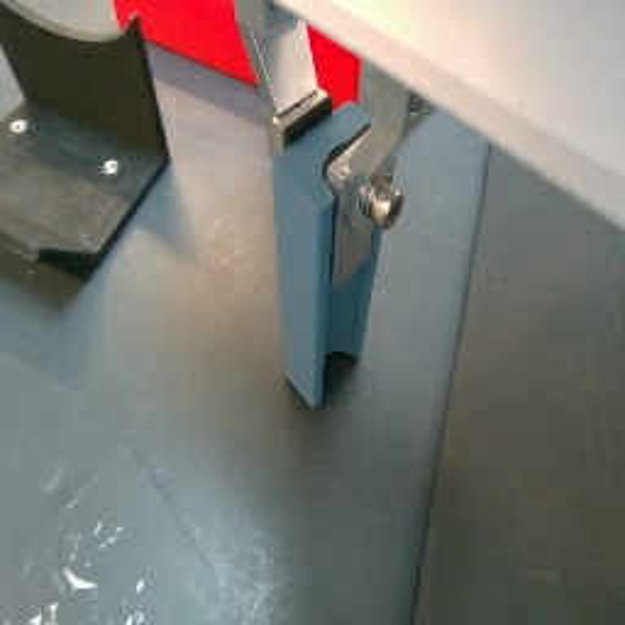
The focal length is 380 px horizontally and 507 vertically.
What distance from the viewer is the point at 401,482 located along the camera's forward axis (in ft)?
0.591

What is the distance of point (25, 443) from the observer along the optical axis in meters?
0.179

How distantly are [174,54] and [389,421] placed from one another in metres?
0.289

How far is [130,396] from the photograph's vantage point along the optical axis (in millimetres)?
192

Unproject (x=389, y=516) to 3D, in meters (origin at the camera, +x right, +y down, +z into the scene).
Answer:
(0.038, 0.070, 0.173)

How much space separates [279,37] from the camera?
0.124 m

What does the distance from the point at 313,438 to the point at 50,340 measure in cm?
14.6

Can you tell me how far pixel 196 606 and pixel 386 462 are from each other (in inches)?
3.78

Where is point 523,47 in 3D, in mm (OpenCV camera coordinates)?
(35, -32, 60)

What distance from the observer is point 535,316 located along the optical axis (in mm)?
178

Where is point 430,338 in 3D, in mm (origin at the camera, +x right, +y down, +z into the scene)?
(71, 11, 215)

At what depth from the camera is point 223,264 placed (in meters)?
0.230

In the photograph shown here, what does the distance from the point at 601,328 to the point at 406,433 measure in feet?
0.292

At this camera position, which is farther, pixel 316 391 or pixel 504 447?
pixel 316 391

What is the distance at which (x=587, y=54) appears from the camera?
5.6 centimetres

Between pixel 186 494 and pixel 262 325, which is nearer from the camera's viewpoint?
pixel 186 494

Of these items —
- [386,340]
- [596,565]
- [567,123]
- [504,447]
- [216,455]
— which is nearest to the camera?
[567,123]

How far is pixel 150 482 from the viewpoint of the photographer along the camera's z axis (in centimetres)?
17.5

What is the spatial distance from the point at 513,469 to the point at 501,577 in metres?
0.031

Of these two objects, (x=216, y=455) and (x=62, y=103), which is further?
(x=62, y=103)

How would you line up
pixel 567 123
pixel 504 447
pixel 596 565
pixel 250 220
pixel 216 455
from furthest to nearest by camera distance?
pixel 250 220
pixel 216 455
pixel 504 447
pixel 596 565
pixel 567 123

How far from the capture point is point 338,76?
272 millimetres

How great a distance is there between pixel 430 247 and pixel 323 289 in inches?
4.79
